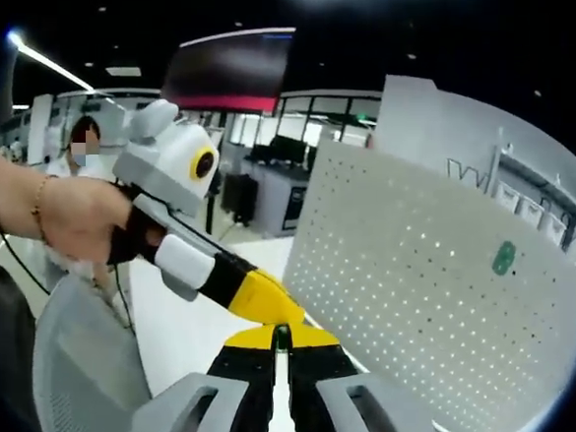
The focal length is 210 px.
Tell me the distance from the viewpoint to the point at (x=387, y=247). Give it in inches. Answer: 11.6 inches
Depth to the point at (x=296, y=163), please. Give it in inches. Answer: 121.4 inches
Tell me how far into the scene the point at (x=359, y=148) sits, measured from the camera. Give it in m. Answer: 0.326 meters
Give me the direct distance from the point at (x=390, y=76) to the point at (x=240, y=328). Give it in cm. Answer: 335.9 centimeters
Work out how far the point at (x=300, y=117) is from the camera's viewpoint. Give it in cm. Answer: 461.8 centimeters
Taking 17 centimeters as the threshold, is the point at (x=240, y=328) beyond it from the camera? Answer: yes
